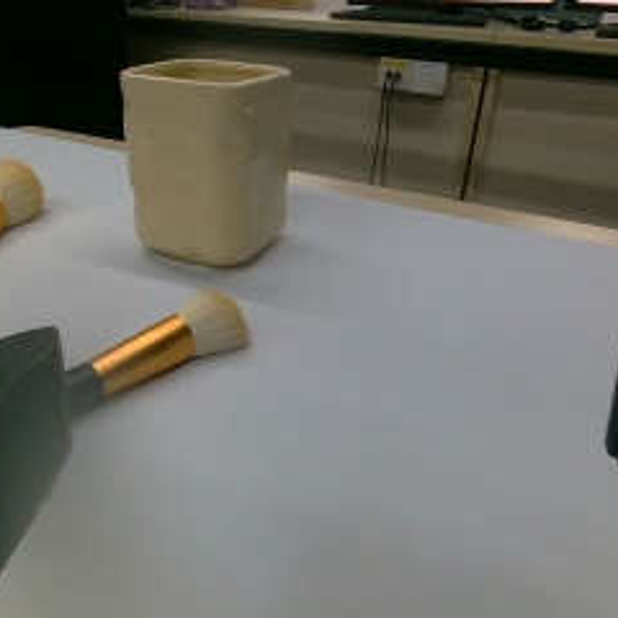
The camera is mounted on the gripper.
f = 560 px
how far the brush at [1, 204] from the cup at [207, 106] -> ~17.4 centimetres
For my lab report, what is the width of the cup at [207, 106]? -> Looks like 9.4 centimetres.
